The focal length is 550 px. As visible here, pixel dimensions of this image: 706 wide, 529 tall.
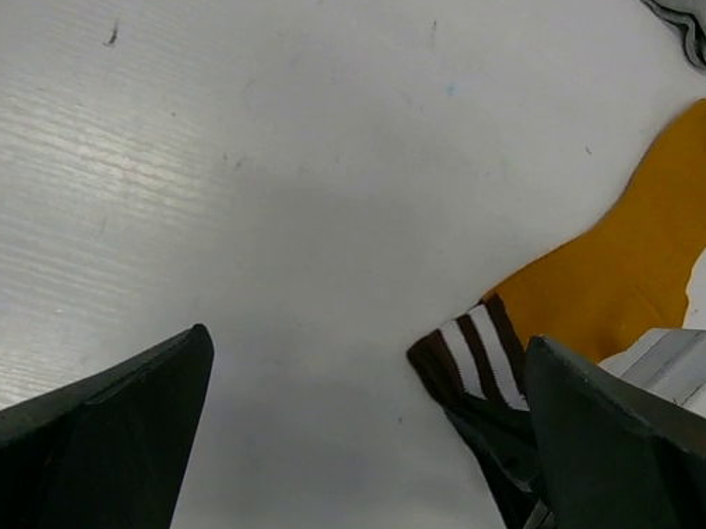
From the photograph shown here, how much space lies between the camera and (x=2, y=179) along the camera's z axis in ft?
0.82

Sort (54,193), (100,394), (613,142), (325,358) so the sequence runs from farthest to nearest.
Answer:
(613,142) > (325,358) > (54,193) > (100,394)

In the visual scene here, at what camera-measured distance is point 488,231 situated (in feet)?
1.07

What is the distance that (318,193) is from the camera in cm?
29.3

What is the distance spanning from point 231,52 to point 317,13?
0.166ft

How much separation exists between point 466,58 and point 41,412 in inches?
11.52

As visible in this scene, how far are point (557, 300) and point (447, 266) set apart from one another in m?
0.08

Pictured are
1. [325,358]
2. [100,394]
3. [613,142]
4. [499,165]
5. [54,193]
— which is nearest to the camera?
[100,394]

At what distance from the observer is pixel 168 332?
0.27 meters

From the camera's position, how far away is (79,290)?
260 millimetres

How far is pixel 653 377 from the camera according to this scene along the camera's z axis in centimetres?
15.3

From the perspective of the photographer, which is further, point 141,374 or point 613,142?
point 613,142

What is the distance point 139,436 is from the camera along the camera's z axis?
4.32 inches

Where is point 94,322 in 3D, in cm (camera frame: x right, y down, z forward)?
(-11.9, 2.7, 26.2)

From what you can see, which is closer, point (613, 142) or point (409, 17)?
point (409, 17)

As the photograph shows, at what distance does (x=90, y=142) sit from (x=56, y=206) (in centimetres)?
3.3

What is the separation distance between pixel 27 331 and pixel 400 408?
0.19 m

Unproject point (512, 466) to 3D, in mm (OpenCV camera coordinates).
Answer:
(70, 89, 235)

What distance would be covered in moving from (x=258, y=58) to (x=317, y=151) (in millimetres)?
54

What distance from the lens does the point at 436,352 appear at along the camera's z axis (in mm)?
310

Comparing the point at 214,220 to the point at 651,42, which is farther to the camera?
the point at 651,42

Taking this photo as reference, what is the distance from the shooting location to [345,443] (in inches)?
11.79

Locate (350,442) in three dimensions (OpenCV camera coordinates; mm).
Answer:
(-1, 98, 300)
